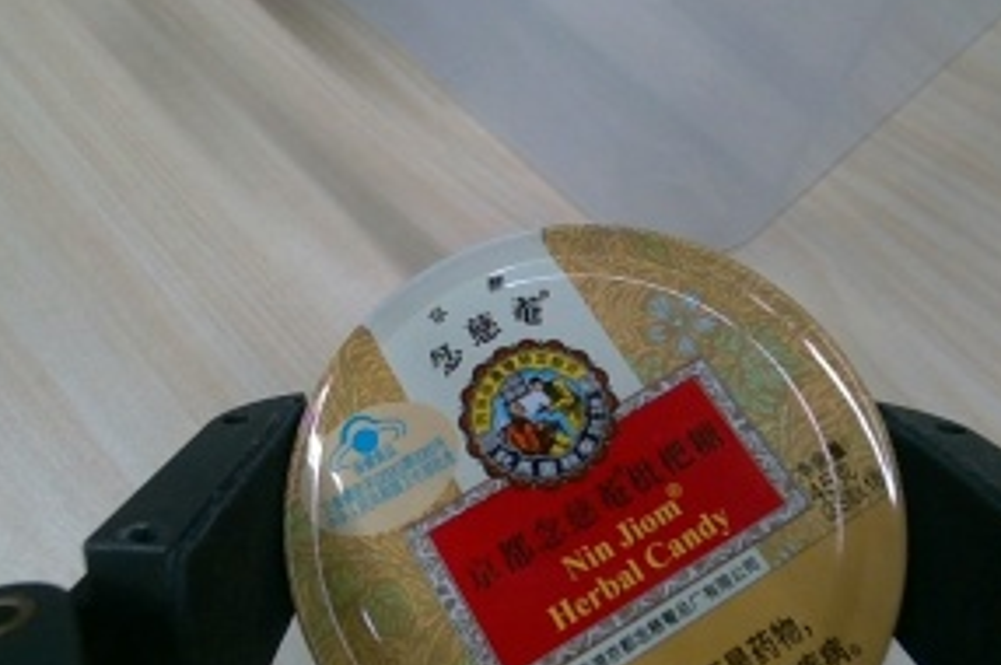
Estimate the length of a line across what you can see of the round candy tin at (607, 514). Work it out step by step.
Physical size ≈ 5.8 cm
Edge pixels: (288, 514), (901, 514)
Size in pixels = 901 − 288 = 613 px
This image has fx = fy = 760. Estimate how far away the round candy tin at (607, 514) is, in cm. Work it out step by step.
Depth = focal length × physical size / size in pixels = 760 × 5.8 / 613 = 7.2 cm
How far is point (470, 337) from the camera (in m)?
0.078
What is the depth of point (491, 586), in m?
0.070
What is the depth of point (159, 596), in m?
0.062
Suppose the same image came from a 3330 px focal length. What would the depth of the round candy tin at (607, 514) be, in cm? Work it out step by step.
Depth = focal length × physical size / size in pixels = 3330 × 5.8 / 613 = 31.5 cm
